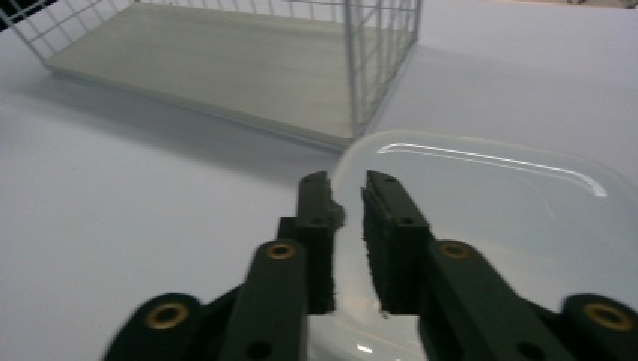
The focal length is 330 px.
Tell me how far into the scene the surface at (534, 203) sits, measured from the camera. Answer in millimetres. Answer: 197 millimetres
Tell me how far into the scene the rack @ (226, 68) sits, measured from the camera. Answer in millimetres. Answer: 313 millimetres
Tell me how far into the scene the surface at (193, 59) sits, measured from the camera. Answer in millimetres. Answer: 331 millimetres
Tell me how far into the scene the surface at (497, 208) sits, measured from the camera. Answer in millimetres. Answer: 201 millimetres
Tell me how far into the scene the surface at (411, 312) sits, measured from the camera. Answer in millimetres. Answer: 78 millimetres
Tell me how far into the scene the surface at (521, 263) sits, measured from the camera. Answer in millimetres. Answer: 184 millimetres
